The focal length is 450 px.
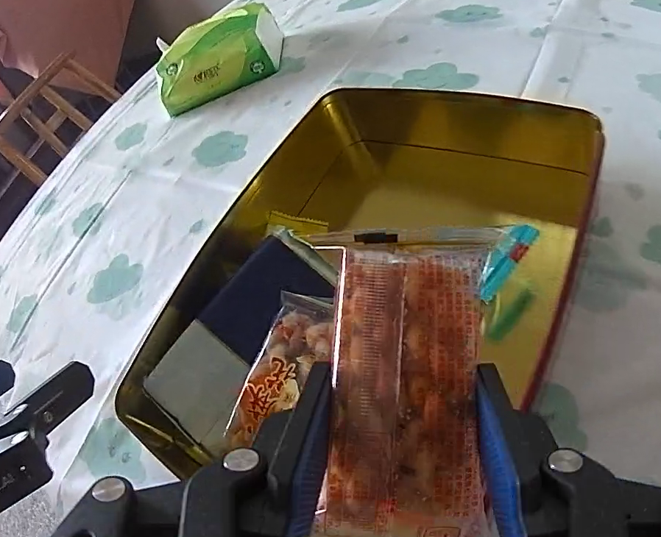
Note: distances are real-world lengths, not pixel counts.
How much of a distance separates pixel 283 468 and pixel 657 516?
0.069m

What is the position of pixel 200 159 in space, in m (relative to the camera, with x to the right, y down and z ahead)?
(-0.119, -0.096, 0.389)

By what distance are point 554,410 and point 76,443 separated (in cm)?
29.7

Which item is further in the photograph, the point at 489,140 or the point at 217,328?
the point at 489,140

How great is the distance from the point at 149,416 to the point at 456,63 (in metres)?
0.336

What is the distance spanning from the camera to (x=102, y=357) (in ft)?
0.984

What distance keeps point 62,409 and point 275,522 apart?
148 mm

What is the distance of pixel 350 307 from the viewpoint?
123 mm

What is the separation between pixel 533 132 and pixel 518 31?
0.596ft

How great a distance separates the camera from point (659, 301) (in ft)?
0.570

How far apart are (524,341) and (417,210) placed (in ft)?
0.341

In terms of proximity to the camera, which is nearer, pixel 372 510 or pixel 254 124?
pixel 372 510

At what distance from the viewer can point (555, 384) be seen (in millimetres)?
177

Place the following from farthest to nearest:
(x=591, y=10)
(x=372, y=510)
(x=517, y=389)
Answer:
(x=591, y=10) > (x=517, y=389) > (x=372, y=510)

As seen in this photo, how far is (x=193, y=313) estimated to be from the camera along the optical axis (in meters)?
0.235

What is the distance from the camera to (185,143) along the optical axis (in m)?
0.421

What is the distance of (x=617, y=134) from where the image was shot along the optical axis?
236 mm

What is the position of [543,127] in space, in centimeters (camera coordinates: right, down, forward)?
(11.3, -7.7, 21.6)

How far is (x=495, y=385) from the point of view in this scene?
100mm

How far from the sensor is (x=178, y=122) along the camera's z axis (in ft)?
1.497

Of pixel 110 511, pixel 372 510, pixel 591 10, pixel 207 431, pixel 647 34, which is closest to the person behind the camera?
pixel 110 511

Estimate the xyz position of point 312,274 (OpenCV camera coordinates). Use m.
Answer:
(-0.009, 0.003, 0.230)
